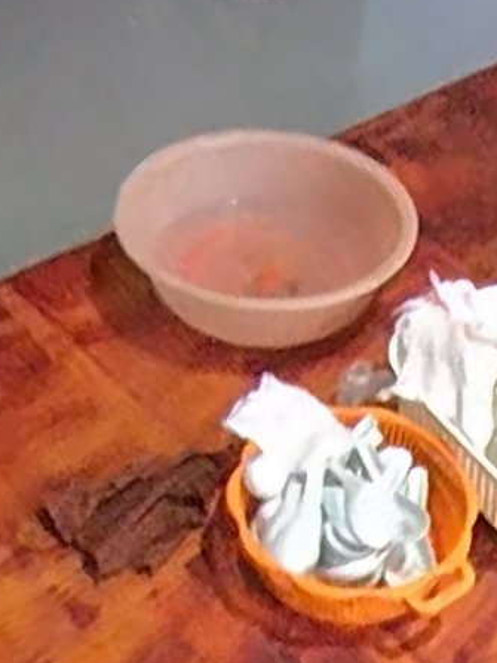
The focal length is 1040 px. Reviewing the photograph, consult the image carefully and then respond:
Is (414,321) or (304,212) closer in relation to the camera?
(414,321)

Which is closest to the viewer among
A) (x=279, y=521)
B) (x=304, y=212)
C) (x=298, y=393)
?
(x=279, y=521)

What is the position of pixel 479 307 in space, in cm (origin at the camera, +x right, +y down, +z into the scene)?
(24.1, -2.5, 107.5)

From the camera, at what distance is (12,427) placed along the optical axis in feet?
3.596

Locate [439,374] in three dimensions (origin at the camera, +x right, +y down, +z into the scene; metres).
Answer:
(0.186, 0.041, 1.001)

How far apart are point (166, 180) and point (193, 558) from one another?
1.737 feet

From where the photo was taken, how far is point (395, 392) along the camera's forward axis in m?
0.992

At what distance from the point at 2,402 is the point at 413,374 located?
17.08 inches

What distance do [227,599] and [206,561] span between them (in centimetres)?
4.4

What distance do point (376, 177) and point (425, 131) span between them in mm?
315

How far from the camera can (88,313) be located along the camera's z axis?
1197 millimetres

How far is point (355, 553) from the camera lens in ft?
2.886

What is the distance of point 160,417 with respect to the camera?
110.2 cm

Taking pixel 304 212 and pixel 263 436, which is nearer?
pixel 263 436

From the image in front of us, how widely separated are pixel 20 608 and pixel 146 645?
0.117 m

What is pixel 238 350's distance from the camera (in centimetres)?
115.5

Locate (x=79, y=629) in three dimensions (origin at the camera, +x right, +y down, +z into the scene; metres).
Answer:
(-0.149, 0.261, 0.902)

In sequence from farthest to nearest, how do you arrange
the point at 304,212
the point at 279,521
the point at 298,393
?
the point at 304,212 > the point at 298,393 > the point at 279,521

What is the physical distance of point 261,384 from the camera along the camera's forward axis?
0.999m

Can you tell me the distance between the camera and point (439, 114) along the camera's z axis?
156.9 cm

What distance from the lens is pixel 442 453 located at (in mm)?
974

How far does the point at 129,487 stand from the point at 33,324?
28.0 centimetres
